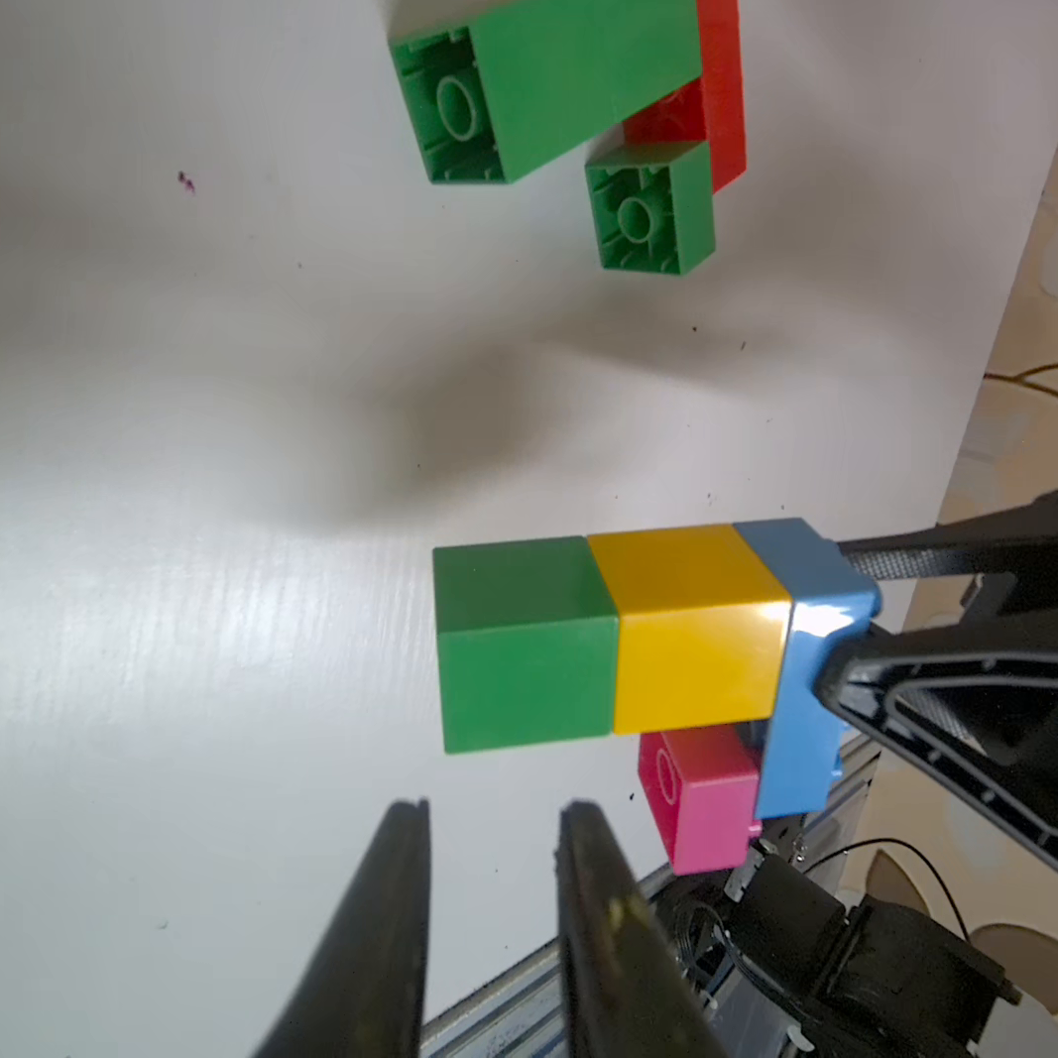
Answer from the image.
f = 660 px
Drag the yellow brick at 700,597 horizontally toward the nearest side edge of the frame. Which of its sides is at the back, left or right?
(A) left
(B) right
Answer: A
If someone viewed this photo upside down, would the small green brick at 647,183 look lower than the yellow brick at 700,597 to them?
(A) no
(B) yes
Answer: B
If y coordinates were measured upward from the bottom edge of the photo, which of the small green brick at 647,183 or the yellow brick at 700,597 would have the larger y?
(A) the yellow brick
(B) the small green brick
Answer: B
